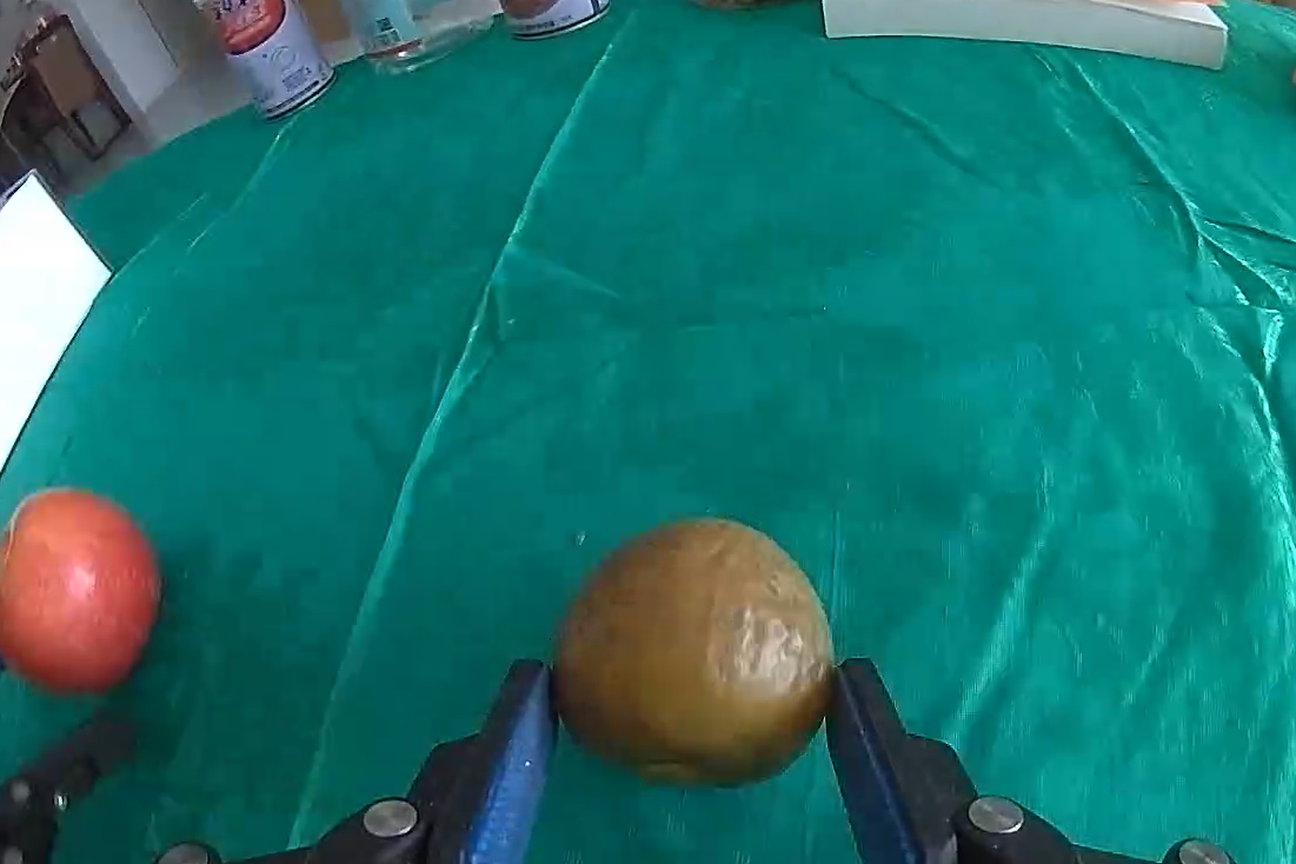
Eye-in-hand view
1. For someone standing behind the camera and looking the same way, is the apple @ (72, 587) to their right or left? Return JSON.
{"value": "left"}
2. From the viewpoint of someone standing in front of the camera but facing away from the lens, on which side, right or left, does the brown kiwi @ (696, 652) sit relative to the apple @ (72, 587)? Return JSON.
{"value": "right"}
